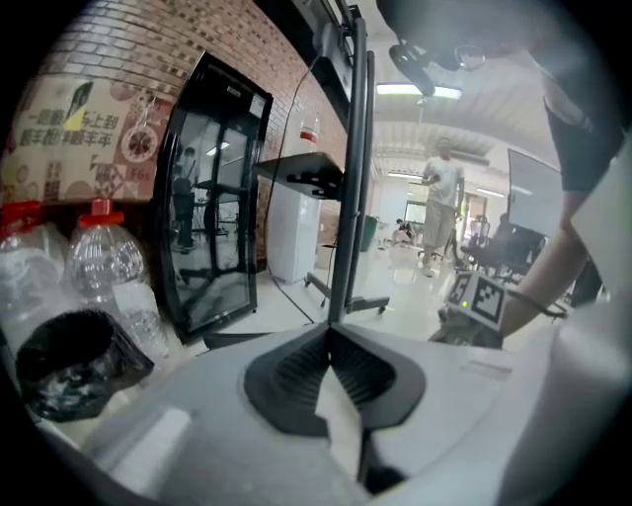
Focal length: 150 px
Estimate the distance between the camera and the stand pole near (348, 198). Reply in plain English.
That's 38.1 centimeters.
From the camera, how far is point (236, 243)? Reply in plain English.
It's about 54.0 centimeters away.
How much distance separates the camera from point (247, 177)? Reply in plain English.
It's about 51.0 centimeters away.
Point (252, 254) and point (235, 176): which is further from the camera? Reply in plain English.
Point (252, 254) is further.
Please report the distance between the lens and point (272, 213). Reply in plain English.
102.6 centimeters or so.
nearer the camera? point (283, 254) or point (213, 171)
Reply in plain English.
Point (213, 171) is closer to the camera.
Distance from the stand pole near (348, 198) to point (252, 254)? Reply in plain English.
My estimate is 46.1 centimeters.
